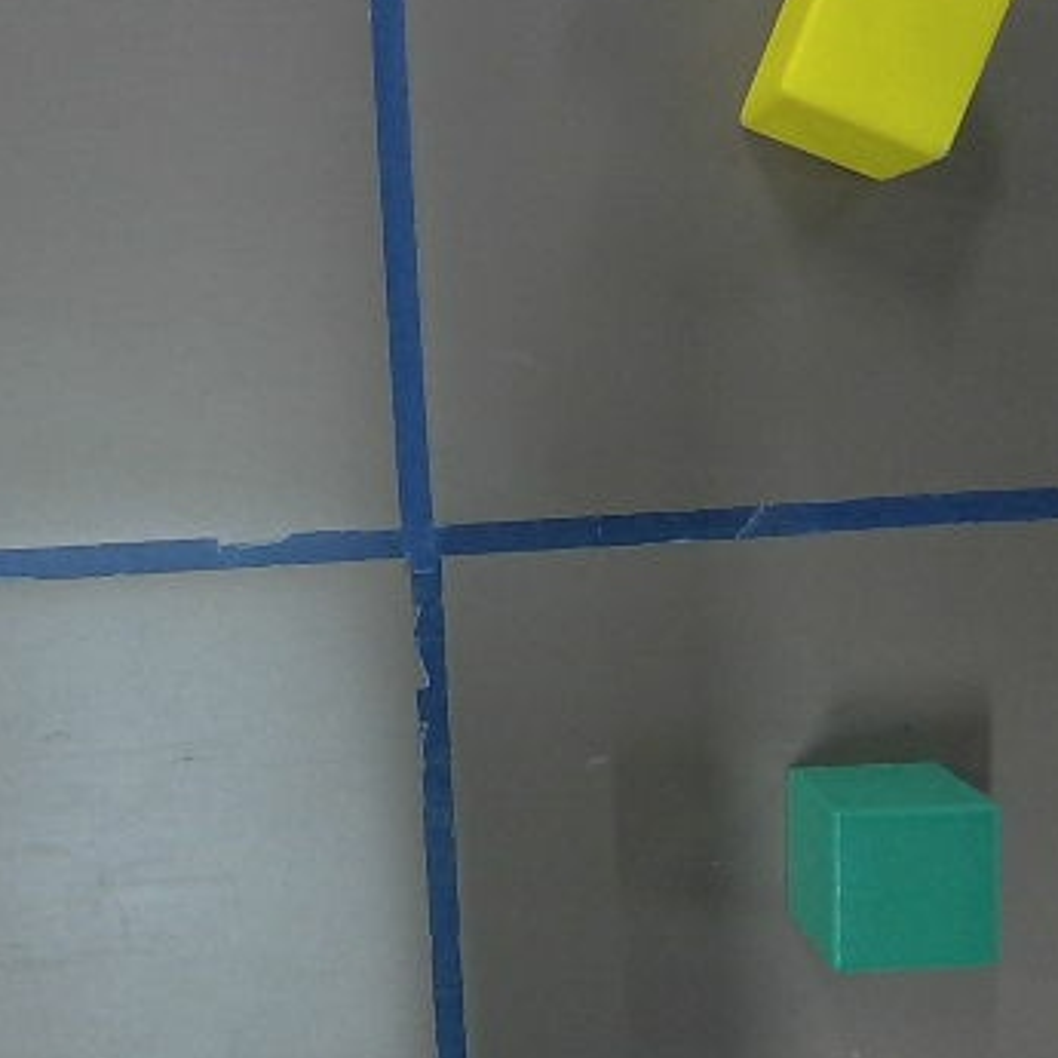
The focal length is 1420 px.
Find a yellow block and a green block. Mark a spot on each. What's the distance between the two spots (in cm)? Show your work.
Yellow block: pixel (887, 23), depth ≈ 37.8 cm
Green block: pixel (893, 844), depth ≈ 41.0 cm
Gap in the image plane ≈ 22.5 cm
Depth gap = 41.0 - 37.8 = 3.2 cm
Straight-line distance = √(gap in the image plane² + depth gap²) = √(22.5² + 3.2²) = 22.7 cm
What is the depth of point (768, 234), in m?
0.433
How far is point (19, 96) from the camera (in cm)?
42.1
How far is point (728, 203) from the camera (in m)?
0.432
